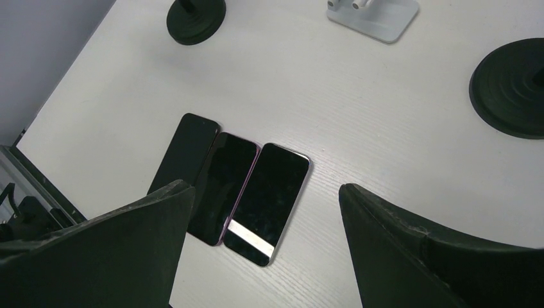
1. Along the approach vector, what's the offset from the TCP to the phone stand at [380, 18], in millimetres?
292 millimetres or so.
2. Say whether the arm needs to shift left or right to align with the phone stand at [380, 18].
Right, that's it.
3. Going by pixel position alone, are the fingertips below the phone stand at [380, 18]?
Yes.
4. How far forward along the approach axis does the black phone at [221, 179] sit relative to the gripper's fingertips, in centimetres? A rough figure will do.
Roughly 13 centimetres ahead of the tips.
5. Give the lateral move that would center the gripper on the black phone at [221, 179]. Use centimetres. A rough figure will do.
Best guess: 6 centimetres to the left.
